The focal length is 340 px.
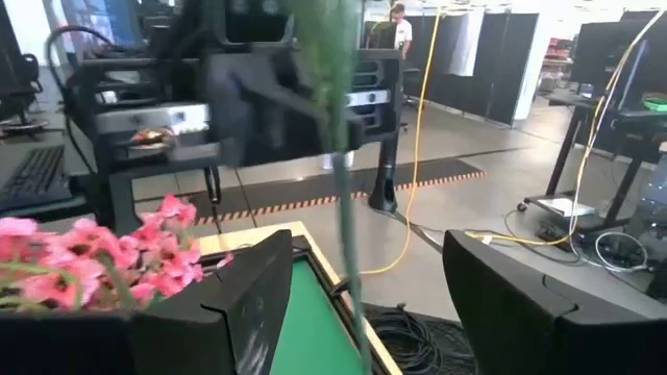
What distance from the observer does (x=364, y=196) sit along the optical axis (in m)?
3.235

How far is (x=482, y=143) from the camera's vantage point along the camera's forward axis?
196.80 inches

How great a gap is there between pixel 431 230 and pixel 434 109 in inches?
167.82

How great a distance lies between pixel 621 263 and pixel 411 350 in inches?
89.14

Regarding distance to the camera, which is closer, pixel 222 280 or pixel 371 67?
pixel 222 280

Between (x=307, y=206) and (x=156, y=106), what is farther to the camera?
(x=307, y=206)

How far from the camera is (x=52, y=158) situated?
1.032 m

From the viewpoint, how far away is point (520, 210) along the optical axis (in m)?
3.055

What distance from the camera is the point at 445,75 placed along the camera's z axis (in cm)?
594.4

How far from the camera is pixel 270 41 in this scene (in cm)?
20.4

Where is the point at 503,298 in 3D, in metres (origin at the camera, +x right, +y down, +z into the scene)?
(0.036, 0.023, 0.072)

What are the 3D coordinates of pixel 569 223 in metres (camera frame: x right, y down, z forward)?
(1.841, 0.257, 2.650)

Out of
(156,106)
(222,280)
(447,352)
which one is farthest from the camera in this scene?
(447,352)

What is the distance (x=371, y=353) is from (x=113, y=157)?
527 millimetres

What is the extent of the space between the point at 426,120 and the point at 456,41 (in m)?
1.361

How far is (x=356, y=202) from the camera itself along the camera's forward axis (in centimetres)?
310.6

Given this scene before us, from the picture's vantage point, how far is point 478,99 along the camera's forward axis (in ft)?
18.561

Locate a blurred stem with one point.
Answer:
(339, 156)
